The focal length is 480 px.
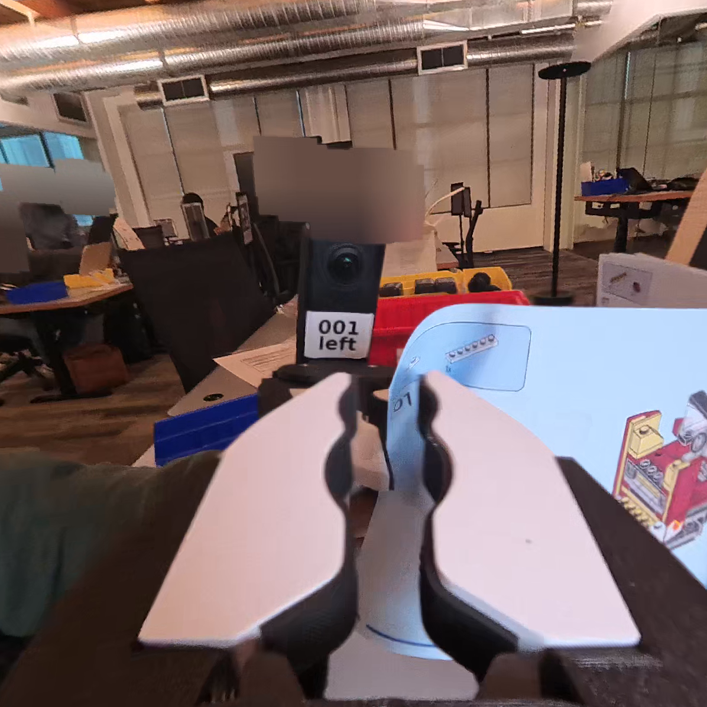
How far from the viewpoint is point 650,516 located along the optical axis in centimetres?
15.2

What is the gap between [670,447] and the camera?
0.484 feet

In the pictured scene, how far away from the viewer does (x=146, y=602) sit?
0.066 m

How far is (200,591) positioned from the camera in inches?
2.65

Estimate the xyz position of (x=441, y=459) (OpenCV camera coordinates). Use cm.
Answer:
(1.8, 2.2, 9.4)

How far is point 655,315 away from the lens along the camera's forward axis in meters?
0.137

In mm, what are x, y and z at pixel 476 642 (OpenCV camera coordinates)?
(18, 43, 64)

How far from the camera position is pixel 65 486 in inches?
16.19

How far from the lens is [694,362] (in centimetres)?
14.1

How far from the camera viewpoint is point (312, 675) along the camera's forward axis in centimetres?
34.7

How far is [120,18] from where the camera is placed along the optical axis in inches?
211.60

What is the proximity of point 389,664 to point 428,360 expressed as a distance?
32.2 centimetres

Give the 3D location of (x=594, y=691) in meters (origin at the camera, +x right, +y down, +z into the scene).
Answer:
(0.029, 0.041, 0.051)
